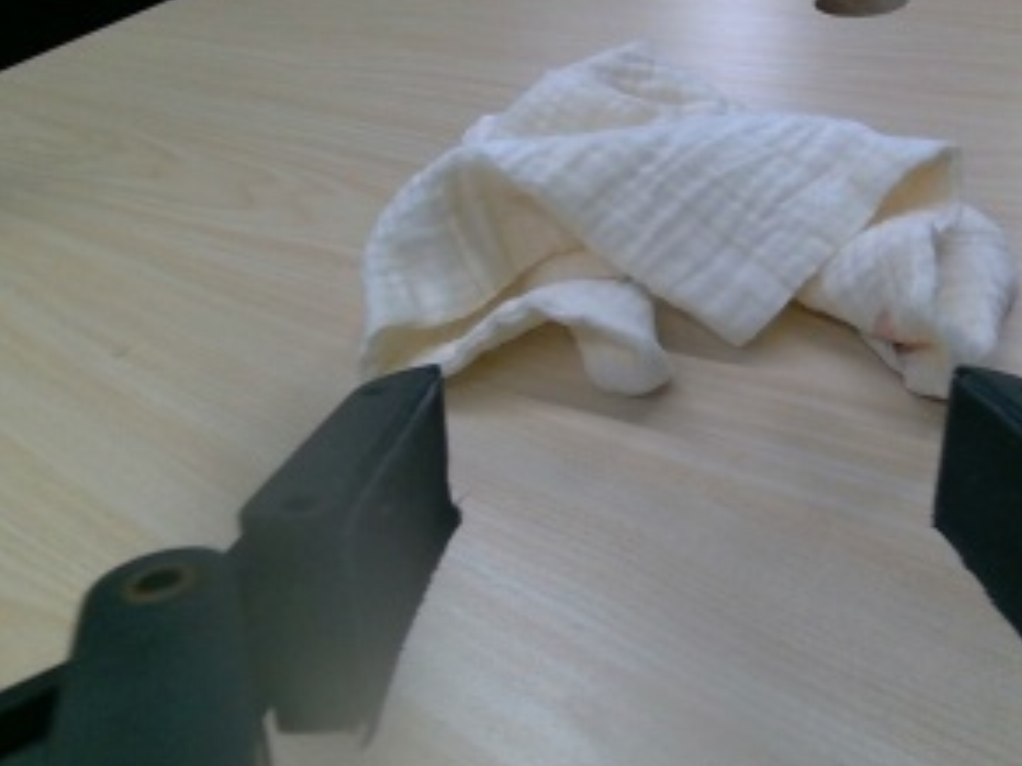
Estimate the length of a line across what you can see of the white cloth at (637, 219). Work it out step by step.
True size ≈ 17.9 cm
Endpoints: (394, 200), (1001, 249)
Size in the image = √((1001 - 394)² + (249 - 200)²) = 609 px
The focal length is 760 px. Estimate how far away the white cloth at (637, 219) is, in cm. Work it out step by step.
Depth = focal length · true size / size in the image = 760 · 17.9 / 609 = 22.3 cm
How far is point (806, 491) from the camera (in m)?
0.185
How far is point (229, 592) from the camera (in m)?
0.061
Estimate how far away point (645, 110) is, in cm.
25.9
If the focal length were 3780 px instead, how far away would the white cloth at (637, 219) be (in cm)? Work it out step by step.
Depth = focal length · true size / size in the image = 3780 · 17.9 / 609 = 111.1 cm
